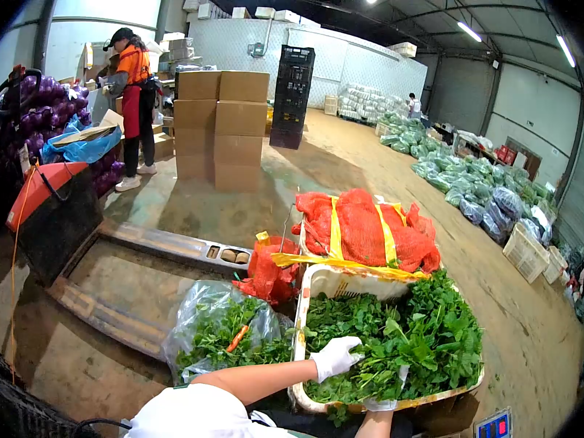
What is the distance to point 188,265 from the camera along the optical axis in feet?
3.25

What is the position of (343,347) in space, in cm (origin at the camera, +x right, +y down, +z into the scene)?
(9.9, 24.1, 36.6)

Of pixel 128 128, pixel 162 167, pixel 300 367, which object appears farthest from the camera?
pixel 162 167

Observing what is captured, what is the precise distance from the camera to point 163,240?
3.390ft

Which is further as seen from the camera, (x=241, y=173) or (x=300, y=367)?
(x=241, y=173)

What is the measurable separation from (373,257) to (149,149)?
1780 millimetres

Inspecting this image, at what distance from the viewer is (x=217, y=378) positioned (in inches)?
11.02

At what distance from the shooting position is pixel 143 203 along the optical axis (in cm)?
131.0

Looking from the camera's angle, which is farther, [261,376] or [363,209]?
[363,209]

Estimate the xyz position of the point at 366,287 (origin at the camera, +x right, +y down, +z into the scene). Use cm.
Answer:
(26.4, 24.3, 73.9)

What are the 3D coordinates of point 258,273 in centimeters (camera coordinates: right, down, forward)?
(-12.8, 20.7, 82.7)

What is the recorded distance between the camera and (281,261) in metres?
0.78

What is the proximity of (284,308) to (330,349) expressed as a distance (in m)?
0.59

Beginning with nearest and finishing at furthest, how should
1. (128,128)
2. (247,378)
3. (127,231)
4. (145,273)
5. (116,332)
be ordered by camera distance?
(247,378), (116,332), (145,273), (127,231), (128,128)

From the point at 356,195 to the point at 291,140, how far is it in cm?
174.8

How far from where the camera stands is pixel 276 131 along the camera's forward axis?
96.26 inches

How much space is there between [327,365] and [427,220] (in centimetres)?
91.1

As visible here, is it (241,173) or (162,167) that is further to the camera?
(162,167)

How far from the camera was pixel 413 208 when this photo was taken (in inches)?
42.95

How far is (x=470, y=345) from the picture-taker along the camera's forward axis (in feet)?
0.88

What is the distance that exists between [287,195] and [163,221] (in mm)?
928

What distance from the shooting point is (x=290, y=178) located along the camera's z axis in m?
1.97

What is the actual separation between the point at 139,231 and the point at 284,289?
86.2 centimetres
